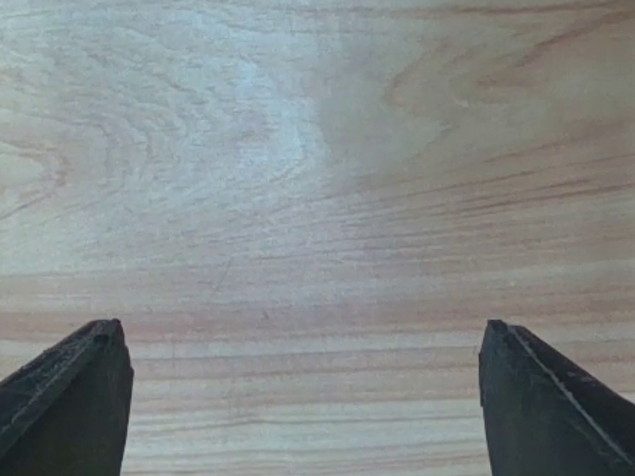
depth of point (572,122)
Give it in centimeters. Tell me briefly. The z-distance from the camera to point (572,122) is 18.3 cm.
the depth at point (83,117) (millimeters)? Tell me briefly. The distance from the camera to point (83,117) is 208 mm.
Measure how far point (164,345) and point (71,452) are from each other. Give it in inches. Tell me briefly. distance from point (164,345) to point (71,452) is roughly 4.5 in
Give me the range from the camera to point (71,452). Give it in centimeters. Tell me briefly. Point (71,452) appears at a camera distance of 11.4 cm.
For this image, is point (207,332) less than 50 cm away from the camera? yes
